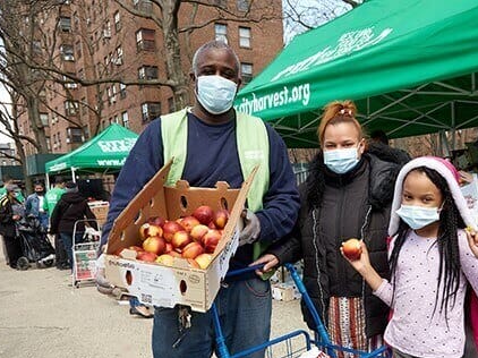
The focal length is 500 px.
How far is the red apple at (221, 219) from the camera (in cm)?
193.3
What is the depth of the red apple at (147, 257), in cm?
175.0
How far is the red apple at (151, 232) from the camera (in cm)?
192.2
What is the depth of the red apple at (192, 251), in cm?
180.5
